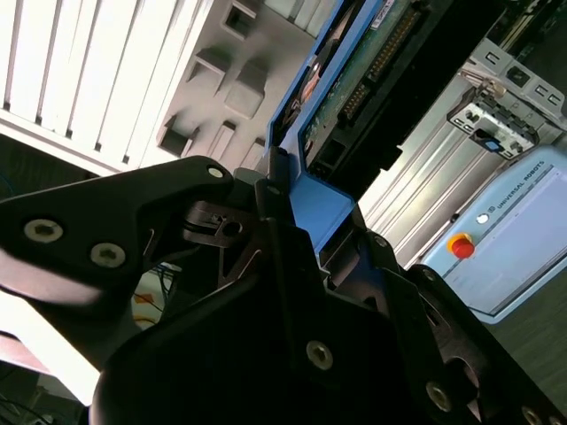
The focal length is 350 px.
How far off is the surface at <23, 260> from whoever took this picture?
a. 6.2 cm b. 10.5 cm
a
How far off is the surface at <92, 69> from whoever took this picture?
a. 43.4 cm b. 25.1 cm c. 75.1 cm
a
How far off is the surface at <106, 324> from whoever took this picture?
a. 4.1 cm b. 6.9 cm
b
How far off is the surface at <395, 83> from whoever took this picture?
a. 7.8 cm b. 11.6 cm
b
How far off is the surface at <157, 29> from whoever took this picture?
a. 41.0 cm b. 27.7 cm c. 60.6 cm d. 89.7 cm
a
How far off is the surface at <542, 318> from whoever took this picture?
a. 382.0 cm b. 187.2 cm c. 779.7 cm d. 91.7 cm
b
